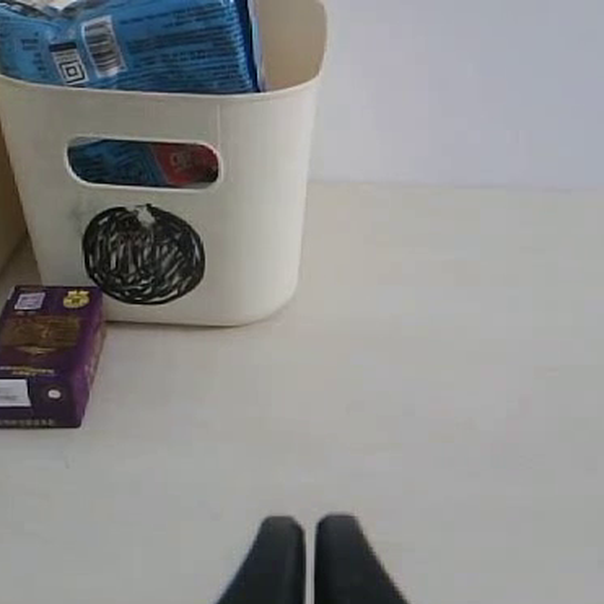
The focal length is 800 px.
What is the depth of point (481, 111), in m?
0.624
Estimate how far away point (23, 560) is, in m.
0.332
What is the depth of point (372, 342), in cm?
47.0
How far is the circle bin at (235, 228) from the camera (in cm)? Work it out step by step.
Real size ≈ 15.7 cm
Edge pixels: (23, 206), (309, 151)
Size in the image = √((309 − 23)² + (206 − 151)²) = 291 px
Depth = focal length × real size ÷ size in the image = 800 × 15.7 ÷ 291 = 43.2 cm
